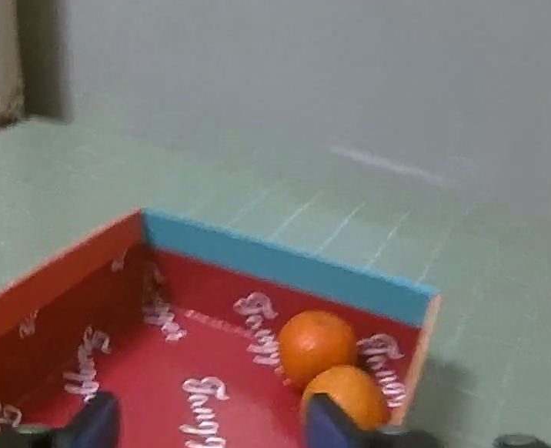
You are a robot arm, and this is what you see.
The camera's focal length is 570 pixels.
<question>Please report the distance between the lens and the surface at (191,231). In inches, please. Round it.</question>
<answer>About 12 in.</answer>
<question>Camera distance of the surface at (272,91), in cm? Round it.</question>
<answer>It's about 55 cm away.</answer>
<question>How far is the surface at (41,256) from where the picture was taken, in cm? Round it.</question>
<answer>Approximately 36 cm.</answer>
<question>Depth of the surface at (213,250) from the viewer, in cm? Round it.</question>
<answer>About 30 cm from the camera.</answer>
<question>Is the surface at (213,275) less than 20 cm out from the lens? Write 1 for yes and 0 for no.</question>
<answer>0</answer>
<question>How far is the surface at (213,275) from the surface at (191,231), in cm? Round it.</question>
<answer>It's about 3 cm.</answer>
